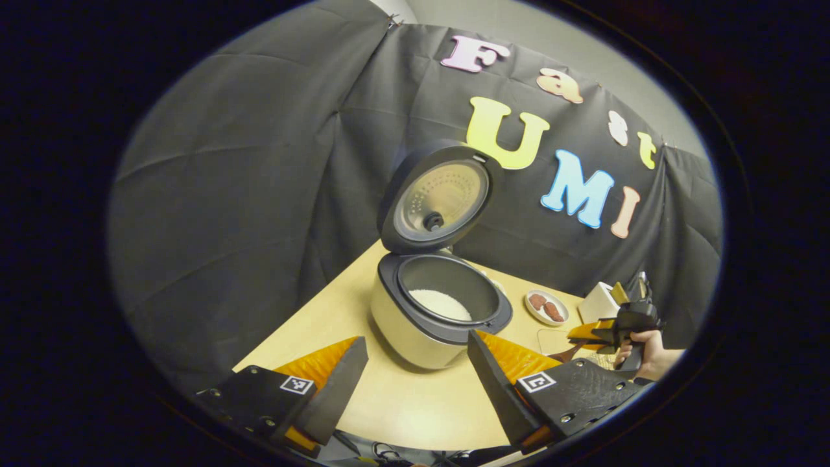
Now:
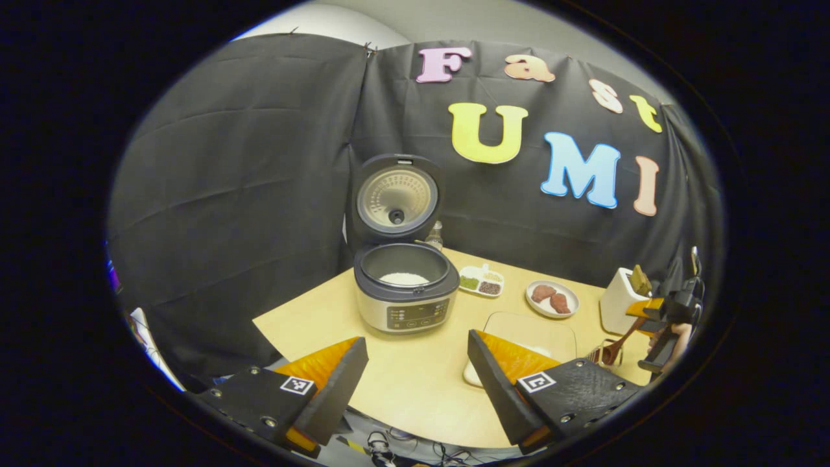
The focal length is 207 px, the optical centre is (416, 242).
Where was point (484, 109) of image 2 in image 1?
[508, 111]
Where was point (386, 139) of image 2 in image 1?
[387, 116]
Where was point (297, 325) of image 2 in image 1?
hidden
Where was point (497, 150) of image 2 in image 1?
[512, 155]
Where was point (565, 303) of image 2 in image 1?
[556, 311]
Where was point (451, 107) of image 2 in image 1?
[474, 100]
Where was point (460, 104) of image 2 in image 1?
[484, 99]
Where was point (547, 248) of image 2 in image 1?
[533, 258]
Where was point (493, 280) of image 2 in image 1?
hidden
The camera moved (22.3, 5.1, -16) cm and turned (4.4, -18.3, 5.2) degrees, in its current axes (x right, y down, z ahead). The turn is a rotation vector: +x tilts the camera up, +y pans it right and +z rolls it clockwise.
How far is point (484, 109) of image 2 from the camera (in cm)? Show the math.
Match in image 1: (508, 111)
Lens distortion: too large to triangulate
Depth by eye ≈ 73.9 cm
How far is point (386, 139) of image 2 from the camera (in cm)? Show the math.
Match in image 1: (387, 116)
Lens distortion: too large to triangulate
Depth by eye ≈ 94.4 cm
